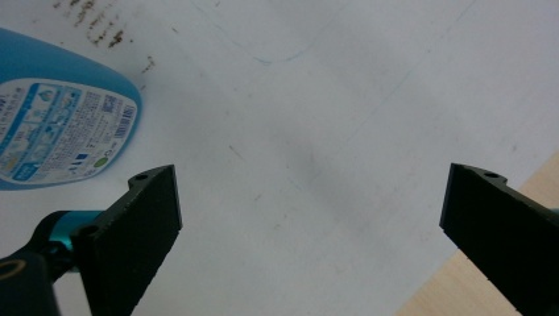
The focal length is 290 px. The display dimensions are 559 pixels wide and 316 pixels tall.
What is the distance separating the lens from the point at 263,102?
225 millimetres

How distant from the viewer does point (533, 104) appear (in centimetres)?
22.0

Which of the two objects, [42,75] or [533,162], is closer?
[42,75]

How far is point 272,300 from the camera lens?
0.757ft

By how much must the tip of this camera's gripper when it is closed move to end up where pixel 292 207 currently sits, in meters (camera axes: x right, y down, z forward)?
(0.001, 0.033, 0.115)

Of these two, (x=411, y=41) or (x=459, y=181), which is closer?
(x=459, y=181)

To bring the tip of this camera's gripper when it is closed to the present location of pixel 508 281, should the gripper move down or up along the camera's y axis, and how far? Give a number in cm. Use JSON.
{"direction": "down", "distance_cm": 2.5}

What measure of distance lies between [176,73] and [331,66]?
123 mm

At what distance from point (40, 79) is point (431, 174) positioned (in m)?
0.25

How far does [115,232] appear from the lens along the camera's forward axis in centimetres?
6.5

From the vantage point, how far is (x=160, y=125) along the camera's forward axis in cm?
22.8

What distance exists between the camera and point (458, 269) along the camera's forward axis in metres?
0.23

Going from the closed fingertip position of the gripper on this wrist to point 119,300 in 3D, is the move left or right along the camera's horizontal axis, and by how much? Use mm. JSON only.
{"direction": "left", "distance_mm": 46}

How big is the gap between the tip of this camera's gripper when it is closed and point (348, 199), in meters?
0.13

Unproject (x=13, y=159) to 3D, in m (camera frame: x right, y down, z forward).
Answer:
(-0.131, 0.001, 0.140)

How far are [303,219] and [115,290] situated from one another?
0.571 ft

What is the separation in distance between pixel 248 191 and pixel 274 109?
0.223 feet

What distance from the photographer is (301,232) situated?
22.8cm

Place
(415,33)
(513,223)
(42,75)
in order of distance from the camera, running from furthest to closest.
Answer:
(415,33) > (42,75) > (513,223)

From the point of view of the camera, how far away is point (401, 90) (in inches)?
8.75

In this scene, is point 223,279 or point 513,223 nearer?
point 513,223

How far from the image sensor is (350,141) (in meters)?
0.23

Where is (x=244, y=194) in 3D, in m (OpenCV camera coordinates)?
(-0.028, 0.029, 0.228)

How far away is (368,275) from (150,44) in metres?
0.25

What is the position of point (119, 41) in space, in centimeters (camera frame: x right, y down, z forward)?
(-12.7, -9.3, 22.7)

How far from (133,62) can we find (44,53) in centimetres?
9.3

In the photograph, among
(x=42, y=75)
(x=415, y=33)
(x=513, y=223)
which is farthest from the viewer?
(x=415, y=33)
